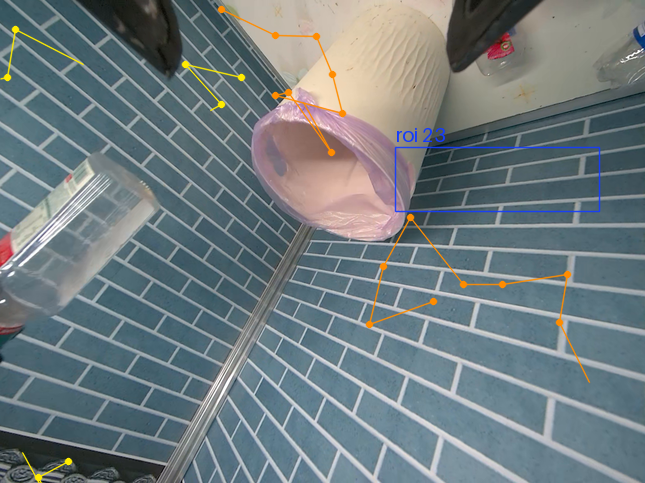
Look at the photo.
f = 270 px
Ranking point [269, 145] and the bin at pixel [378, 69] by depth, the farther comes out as point [269, 145].
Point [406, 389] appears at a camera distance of 0.398 metres.
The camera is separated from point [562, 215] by 0.383 metres.
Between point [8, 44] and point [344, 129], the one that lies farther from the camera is point [8, 44].
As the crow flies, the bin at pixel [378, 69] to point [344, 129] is 0.121 metres.
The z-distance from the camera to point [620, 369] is 0.277 metres.
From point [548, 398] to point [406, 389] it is 0.157 metres.
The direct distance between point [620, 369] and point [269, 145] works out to 0.488 metres.
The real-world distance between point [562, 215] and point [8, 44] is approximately 0.919 metres.
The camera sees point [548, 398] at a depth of 0.299 metres.
